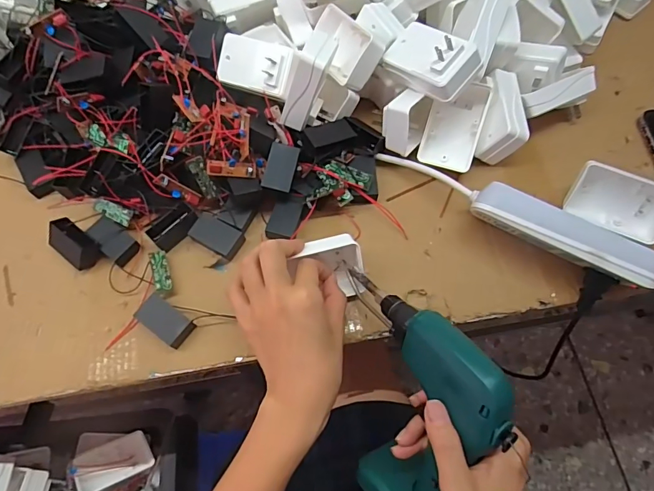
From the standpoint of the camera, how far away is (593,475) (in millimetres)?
996

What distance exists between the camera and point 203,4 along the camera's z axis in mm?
530

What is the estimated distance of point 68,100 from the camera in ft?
1.422

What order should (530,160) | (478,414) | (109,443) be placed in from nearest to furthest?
(478,414)
(530,160)
(109,443)

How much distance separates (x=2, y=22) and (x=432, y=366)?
58.2cm

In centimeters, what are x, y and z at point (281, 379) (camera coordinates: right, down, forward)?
(-3.5, 10.3, 33.7)

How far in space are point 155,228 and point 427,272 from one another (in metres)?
0.271

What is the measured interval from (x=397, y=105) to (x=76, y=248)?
34.3 centimetres

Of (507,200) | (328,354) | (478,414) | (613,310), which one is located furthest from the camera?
(613,310)

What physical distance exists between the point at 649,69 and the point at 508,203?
0.310 metres

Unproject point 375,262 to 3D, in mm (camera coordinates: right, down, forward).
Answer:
(49, 17, 437)

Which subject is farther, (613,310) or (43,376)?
(613,310)

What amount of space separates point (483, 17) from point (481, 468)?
0.405 m

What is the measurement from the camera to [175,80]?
1.481 feet

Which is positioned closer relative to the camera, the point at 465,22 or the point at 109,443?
the point at 465,22

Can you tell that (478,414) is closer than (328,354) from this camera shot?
Yes

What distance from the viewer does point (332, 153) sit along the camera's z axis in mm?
448

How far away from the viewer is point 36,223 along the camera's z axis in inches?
18.09

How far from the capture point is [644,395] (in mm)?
1053

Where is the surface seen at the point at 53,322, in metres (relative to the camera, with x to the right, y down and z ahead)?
(-0.262, 0.074, 0.421)

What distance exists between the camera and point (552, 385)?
107.8 cm

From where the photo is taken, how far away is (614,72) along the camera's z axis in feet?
1.752

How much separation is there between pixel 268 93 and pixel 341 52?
0.311ft
